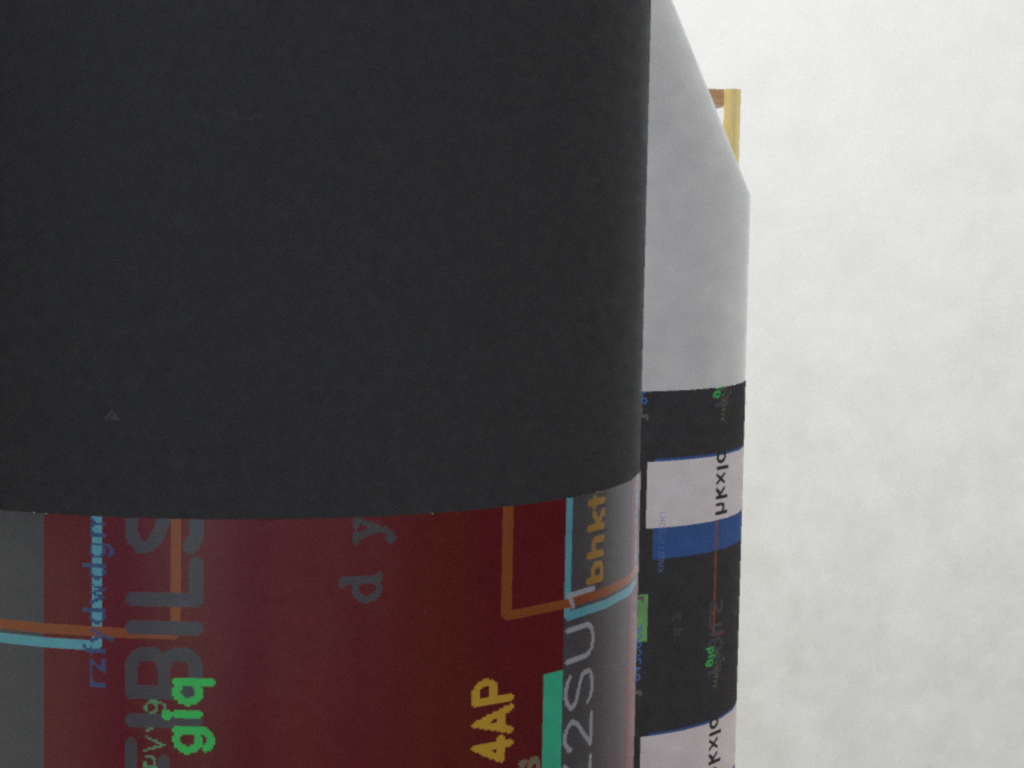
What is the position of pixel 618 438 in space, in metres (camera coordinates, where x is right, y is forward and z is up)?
(0.011, 0.214, -0.006)

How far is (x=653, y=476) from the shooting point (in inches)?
15.01

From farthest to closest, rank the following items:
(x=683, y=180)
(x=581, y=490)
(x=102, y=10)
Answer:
1. (x=683, y=180)
2. (x=581, y=490)
3. (x=102, y=10)

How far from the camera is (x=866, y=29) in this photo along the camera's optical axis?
2404 millimetres

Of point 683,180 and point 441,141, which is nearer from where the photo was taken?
point 441,141

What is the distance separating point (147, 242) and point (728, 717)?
24.5cm

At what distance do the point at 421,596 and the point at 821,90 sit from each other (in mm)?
2272

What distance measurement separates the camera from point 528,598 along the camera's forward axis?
0.201 meters

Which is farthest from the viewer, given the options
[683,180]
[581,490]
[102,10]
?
[683,180]

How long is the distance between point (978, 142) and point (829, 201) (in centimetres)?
18.8

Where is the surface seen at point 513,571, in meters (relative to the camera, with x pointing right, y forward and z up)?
(0.000, 0.199, -0.018)

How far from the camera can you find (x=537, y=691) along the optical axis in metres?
0.203

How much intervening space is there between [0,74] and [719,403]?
0.224 meters

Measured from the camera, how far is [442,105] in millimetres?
190

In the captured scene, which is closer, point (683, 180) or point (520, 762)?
point (520, 762)

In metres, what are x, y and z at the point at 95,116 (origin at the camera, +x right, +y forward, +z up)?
(-0.037, 0.184, 0.024)

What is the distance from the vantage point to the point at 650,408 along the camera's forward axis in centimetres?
38.0

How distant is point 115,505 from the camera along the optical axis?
0.187m

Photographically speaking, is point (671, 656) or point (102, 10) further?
point (671, 656)

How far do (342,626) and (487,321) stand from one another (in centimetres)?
3.1

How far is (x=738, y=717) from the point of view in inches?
97.01

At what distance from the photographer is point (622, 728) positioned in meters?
0.220

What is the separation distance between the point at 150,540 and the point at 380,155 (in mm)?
40
